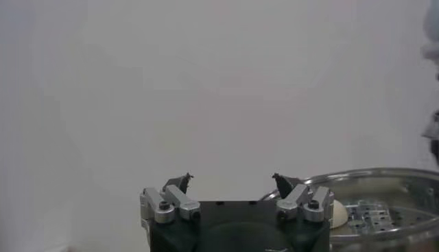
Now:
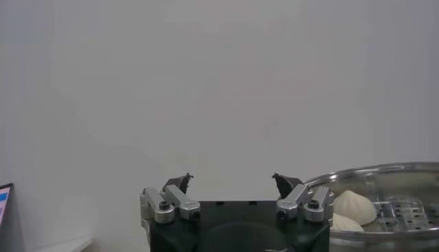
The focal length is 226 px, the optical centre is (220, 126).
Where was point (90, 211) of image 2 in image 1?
[66, 218]
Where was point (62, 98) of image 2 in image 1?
[37, 101]
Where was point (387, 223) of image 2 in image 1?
[356, 225]
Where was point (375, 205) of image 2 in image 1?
[346, 209]
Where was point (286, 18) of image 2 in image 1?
[267, 27]
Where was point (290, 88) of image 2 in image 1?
[270, 95]
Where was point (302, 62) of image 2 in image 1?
[282, 70]
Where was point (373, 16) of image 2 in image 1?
[347, 29]
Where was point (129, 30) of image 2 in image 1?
[110, 33]
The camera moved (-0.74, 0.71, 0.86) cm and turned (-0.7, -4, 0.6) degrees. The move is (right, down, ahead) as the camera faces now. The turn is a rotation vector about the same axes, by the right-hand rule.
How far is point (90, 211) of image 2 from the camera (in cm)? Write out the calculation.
Match in image 1: (66, 218)
Lens distortion: small
Corrected for the turn = (66, 218) rotated by (0.7, 4, -0.6) degrees = (90, 212)
Parallax in y = 212 − 211 = 1 px, too small to triangulate
Depth by eye ≈ 70.6 cm
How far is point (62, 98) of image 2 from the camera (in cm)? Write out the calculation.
Match in image 1: (37, 101)
Lens distortion: small
Corrected for the turn = (37, 101) rotated by (0.7, 4, -0.6) degrees = (61, 101)
Parallax in y = 101 − 98 = 3 px, too small to triangulate
Depth by eye ≈ 69.1 cm
